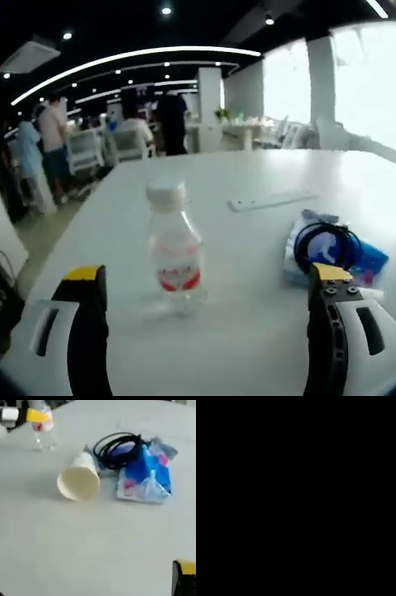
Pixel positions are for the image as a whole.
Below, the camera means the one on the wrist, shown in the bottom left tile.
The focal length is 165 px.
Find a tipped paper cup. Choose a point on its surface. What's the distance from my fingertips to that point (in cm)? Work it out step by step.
Where the fingertips would meet: pixel (89, 558), depth ≈ 12.8 cm
Tipped paper cup: pixel (80, 476), depth ≈ 27.4 cm
Forward = object depth - fingertip depth = 27.4 - 12.8 = 14.6 cm
Right of the fingertips ≈ -0.5 cm
Down from the fingertips ≈ -8.1 cm
Distance = √(forward² + right² + down²) = √(14.6² + (-0.5)² + (-8.1)²) = 16.7 cm
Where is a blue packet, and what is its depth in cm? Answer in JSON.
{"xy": [143, 480], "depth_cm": 25.8}
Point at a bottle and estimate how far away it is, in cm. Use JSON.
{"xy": [43, 426], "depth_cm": 41.1}
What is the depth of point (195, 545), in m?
0.187
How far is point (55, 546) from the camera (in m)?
0.232
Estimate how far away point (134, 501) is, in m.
0.274
